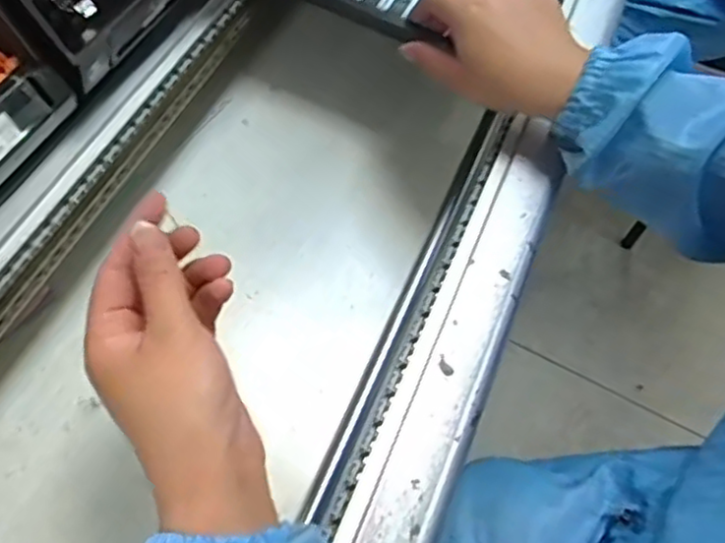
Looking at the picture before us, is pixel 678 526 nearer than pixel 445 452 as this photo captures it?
Yes

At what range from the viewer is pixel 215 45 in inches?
20.63

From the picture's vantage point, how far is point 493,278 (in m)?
0.438

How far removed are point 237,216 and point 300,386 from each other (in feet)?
0.503

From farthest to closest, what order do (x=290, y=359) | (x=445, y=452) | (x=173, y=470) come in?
(x=290, y=359) → (x=445, y=452) → (x=173, y=470)

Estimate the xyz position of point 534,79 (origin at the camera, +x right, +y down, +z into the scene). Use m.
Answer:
(0.112, -0.128, 0.445)

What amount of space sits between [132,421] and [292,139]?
1.117 ft

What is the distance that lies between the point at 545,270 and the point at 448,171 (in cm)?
73.5

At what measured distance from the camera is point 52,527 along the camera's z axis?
433mm

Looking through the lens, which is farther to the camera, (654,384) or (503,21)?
(654,384)

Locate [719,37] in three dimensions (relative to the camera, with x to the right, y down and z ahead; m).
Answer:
(0.498, -0.332, 0.975)

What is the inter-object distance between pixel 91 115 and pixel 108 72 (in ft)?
0.102

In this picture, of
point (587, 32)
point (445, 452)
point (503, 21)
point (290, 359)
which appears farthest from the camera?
point (587, 32)

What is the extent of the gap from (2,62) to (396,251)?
32.0 centimetres

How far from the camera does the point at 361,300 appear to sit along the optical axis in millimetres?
531

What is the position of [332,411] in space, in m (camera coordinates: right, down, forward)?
(-0.024, 0.099, 0.497)

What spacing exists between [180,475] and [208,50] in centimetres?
34.7

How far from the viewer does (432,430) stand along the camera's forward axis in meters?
0.390

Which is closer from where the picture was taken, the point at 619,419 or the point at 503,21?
the point at 503,21

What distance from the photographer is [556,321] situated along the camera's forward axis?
127.2cm

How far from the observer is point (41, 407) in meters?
0.458

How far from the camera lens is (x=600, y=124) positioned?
43.2cm

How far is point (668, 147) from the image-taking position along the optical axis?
0.425 meters
